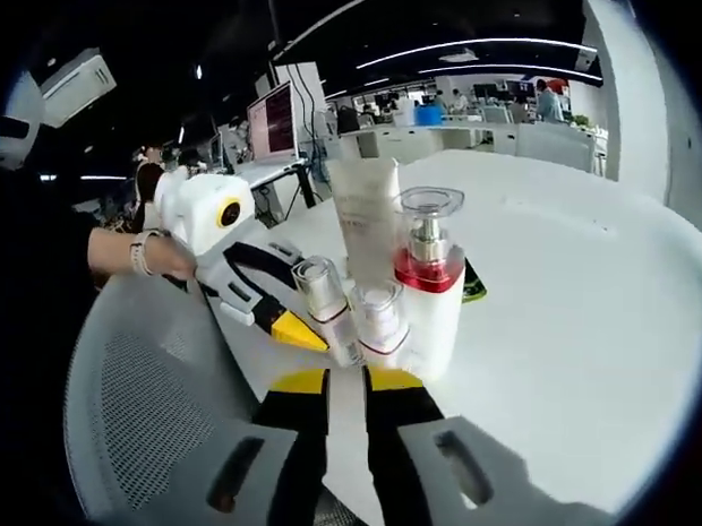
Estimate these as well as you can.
> i need the depth for pixel column 490, row 78
120.2 in
> What is the distance between the camera and pixel column 519, row 350?
7.3 in
> Distance between pixel column 470, row 268 and pixel column 309, row 289 please
9.2 in
> How long would a straight line from pixel column 490, row 78 to pixel column 496, row 279 be?
209.4 in
